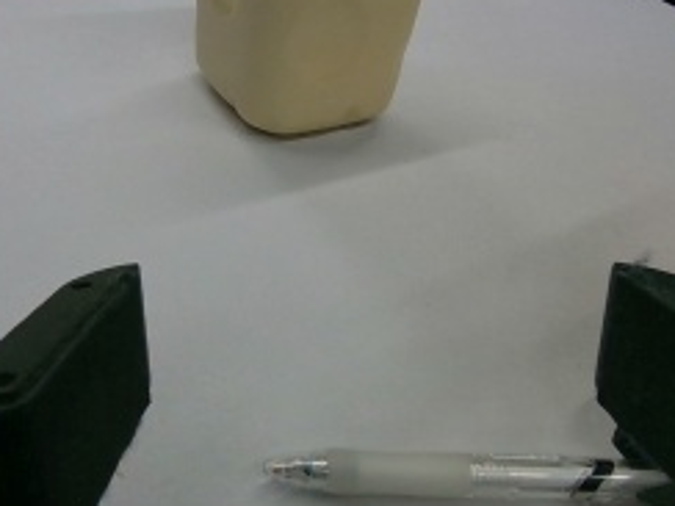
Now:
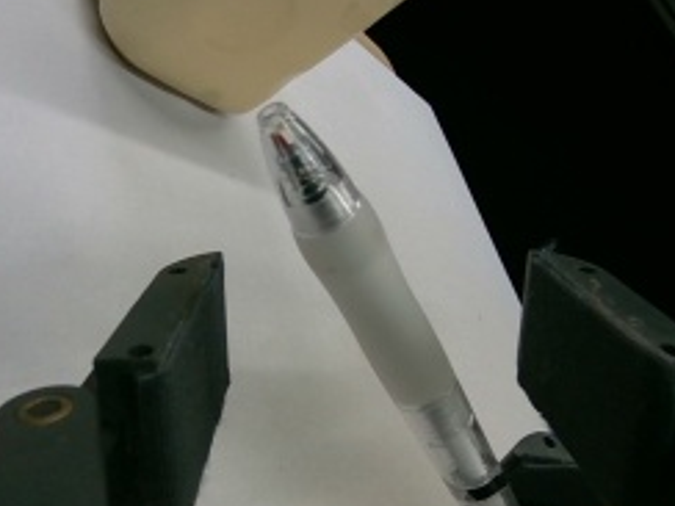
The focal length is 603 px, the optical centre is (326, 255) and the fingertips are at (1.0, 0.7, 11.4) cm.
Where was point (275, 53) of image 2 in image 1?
[372, 48]
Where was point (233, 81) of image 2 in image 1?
[359, 91]
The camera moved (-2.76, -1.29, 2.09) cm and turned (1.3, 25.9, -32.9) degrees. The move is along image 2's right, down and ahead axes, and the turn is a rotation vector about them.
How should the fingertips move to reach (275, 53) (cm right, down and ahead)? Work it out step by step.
Same point in image 1: (372, 48)
Lens distortion: small
Without the rotation = (372, 48) rotated by (-1.3, -25.9, 32.9) degrees = (213, 39)
Disparity in x = 213 - 275 = -62 px
Pixels from centre = 213 - 326 = -113 px
Depth = (focal length × move right - pixels from centre × move ahead) / disparity = (603 × (-2.76) - (-113) × 2.09) / (-62) = (-1664.28 - (-236.17)) / (-62) = -1428.11 / (-62) = 23.0 cm
Right of the camera = (x - centre x) × depth / focal length = (275 - 326) × 23.0 / 603 = -1.9 cm
Down from the camera = (y - centre y) × depth / focal length = (53 - 255) × 23.0 / 603 = -7.7 cm
Offset = (right, down, depth) - fingertips = (-1.9, -7.7, 23.0) - (1.0, 0.7, 11.4) = (-2.9, -8.4, 11.6) cm
Between the fingers? no
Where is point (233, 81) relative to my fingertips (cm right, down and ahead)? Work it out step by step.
Same point in image 1: (359, 91)
Lens distortion: small
Without the rotation = (359, 91) rotated by (-1.3, -25.9, 32.9) degrees = (178, 65)
Disparity in x = 178 - 233 = -55 px
Pixels from centre = 178 - 326 = -148 px
Depth = (focal length × move right - pixels from centre × move ahead) / disparity = (603 × (-2.76) - (-148) × 2.09) / (-55) = (-1664.28 - (-309.32)) / (-55) = -1354.96 / (-55) = 24.6 cm
Right of the camera = (x - centre x) × depth / focal length = (233 - 326) × 24.6 / 603 = -3.8 cm
Down from the camera = (y - centre y) × depth / focal length = (81 - 255) × 24.6 / 603 = -7.1 cm
Offset = (right, down, depth) - fingertips = (-3.8, -7.1, 24.6) - (1.0, 0.7, 11.4) = (-4.8, -7.8, 13.2) cm
Between the fingers? no
